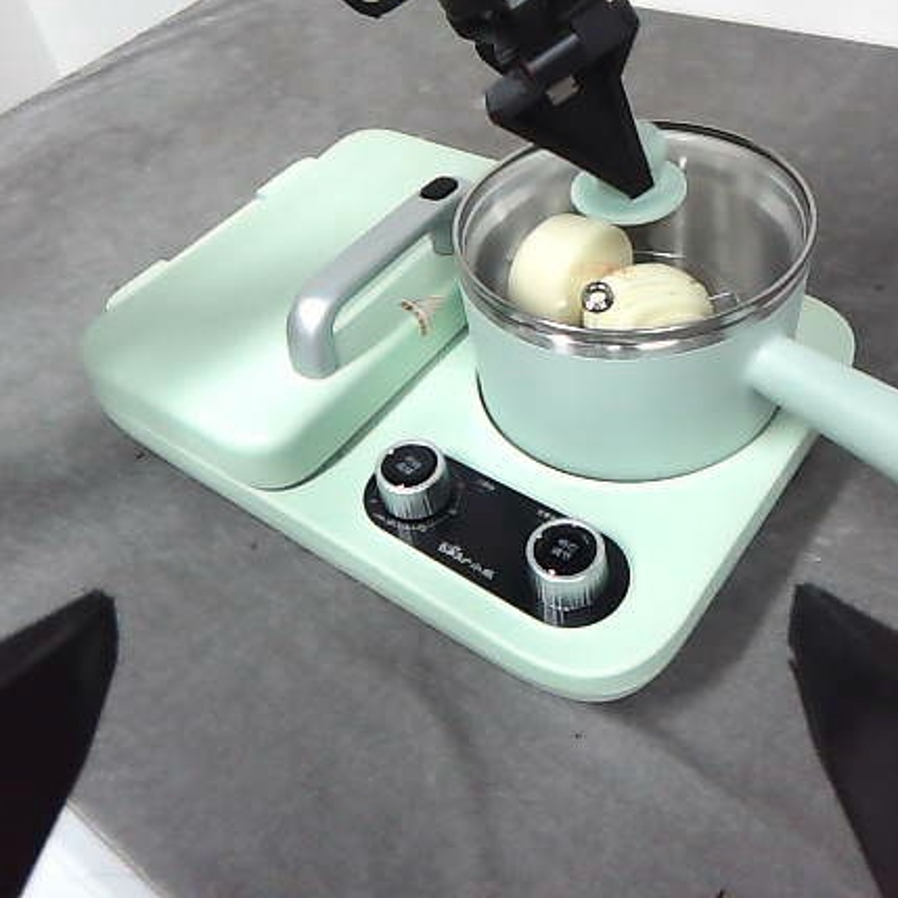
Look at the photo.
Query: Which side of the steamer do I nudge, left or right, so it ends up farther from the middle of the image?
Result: left
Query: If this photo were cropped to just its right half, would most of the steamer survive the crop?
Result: yes
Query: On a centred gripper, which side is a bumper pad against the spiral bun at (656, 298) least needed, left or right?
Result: left
